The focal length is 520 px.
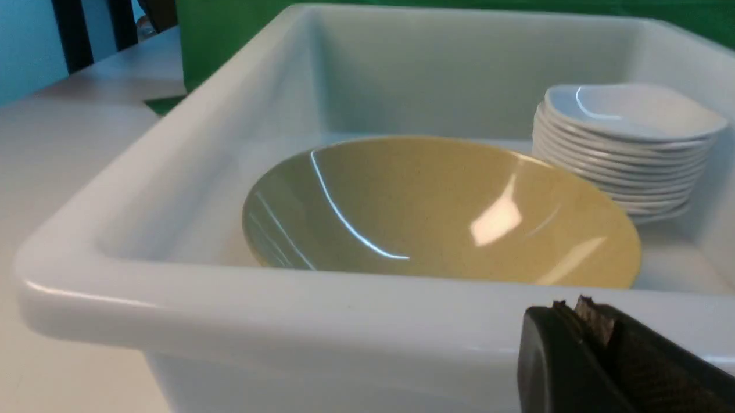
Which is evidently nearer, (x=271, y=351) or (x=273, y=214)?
(x=271, y=351)

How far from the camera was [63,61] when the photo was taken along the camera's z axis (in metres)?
1.06

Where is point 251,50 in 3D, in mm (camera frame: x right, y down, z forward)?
(-88, -119, 401)

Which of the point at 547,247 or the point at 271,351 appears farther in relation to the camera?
the point at 547,247

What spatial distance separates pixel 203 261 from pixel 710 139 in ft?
1.22

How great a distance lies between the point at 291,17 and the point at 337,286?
44.8 centimetres

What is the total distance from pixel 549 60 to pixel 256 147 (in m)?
0.38

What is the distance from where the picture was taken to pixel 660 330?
0.14 m

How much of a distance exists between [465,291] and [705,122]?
1.204 feet

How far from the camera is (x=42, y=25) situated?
1.00 metres

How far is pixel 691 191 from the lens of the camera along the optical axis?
43.0 centimetres

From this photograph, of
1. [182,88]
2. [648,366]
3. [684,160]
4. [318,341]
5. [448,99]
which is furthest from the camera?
[182,88]

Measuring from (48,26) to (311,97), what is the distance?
73.8cm

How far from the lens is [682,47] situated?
503mm

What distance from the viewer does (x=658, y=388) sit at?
0.277 ft

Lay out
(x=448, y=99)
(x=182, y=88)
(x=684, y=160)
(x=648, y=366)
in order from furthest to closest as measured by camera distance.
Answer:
(x=182, y=88) > (x=448, y=99) > (x=684, y=160) > (x=648, y=366)

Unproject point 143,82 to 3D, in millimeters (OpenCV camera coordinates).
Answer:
(-344, -191, 813)

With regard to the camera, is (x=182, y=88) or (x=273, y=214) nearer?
(x=273, y=214)

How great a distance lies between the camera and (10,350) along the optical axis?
313mm

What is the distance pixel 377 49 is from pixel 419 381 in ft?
1.63

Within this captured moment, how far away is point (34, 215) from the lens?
0.45 m

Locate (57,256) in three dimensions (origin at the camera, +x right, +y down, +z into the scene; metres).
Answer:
(-0.094, 0.015, 0.160)

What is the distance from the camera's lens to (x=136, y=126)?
64.6cm
